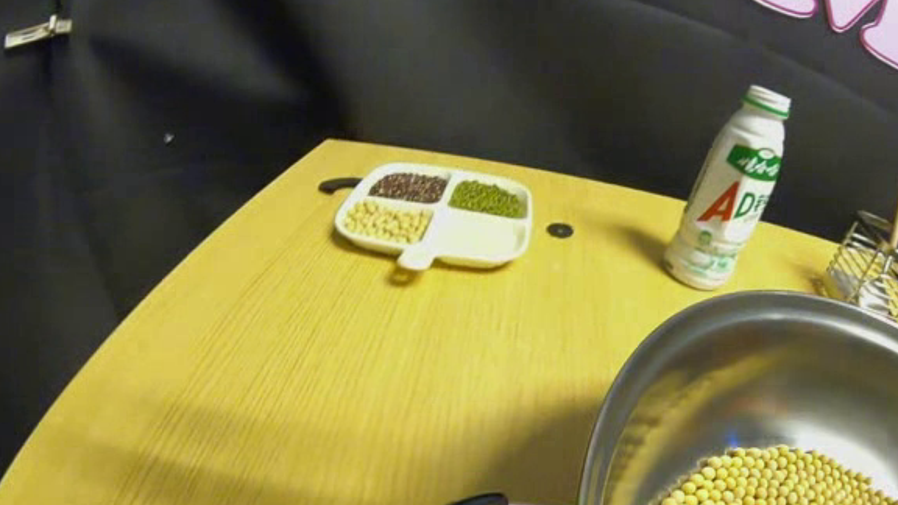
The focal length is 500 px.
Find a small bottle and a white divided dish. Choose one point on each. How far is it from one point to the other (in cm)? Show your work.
Small bottle: at (744, 159), depth: about 34.8 cm
White divided dish: at (468, 237), depth: about 39.1 cm
Difference across the image: about 23.1 cm
Depth difference = 39.1 - 34.8 = 4.3 cm
Total distance = sqrt(difference across the image^2 + depth difference^2) = sqrt(23.1^2 + 4.3^2) = 23.5 cm
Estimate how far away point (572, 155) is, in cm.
64.0
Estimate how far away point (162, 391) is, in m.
0.227
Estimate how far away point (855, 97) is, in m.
0.559
